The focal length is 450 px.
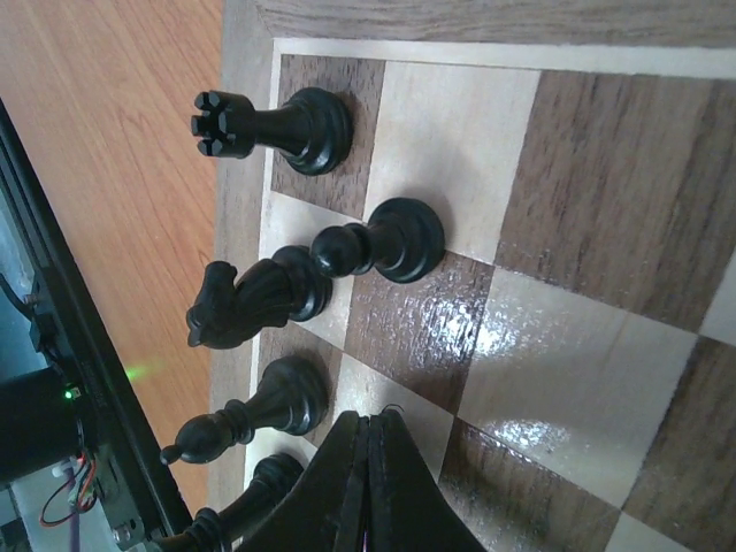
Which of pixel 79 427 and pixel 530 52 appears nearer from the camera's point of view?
pixel 530 52

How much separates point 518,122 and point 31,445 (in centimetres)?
33.2

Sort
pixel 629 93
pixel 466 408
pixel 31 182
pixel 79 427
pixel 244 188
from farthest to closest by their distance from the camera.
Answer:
pixel 31 182, pixel 79 427, pixel 244 188, pixel 466 408, pixel 629 93

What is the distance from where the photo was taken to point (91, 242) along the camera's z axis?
255mm

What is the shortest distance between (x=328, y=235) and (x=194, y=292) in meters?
0.14

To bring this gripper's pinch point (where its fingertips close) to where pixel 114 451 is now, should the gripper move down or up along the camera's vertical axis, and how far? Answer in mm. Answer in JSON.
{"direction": "down", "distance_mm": 76}

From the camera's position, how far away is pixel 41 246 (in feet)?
1.07

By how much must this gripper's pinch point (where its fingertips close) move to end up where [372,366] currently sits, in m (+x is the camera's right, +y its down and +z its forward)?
(0.000, -0.014, 0.003)

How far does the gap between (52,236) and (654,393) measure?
0.37m

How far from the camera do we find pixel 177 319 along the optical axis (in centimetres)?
20.5

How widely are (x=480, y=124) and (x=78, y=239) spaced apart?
271 mm

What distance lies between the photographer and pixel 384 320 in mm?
93

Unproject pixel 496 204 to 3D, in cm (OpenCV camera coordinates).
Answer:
(2.1, -1.2, 7.4)

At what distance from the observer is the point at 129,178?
21.1 centimetres

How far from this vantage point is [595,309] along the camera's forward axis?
0.07 meters

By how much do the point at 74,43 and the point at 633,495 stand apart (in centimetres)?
28.8

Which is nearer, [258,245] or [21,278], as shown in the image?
[258,245]

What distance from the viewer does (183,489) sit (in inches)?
9.17

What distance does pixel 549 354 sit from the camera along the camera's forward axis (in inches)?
2.83

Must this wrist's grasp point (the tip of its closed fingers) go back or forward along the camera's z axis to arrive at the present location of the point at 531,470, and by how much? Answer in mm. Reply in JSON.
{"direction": "back", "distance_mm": 18}

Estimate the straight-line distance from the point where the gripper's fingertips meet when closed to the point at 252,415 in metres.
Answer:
0.03

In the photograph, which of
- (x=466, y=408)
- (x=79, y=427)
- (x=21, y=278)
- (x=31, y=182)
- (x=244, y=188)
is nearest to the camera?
(x=466, y=408)

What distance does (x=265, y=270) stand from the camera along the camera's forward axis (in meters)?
0.10

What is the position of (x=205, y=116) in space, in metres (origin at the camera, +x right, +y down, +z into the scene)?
(-0.028, -0.027, 0.077)

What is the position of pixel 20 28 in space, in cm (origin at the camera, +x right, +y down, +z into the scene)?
(-21.0, -14.9, 26.9)

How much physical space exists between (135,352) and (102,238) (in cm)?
6.4
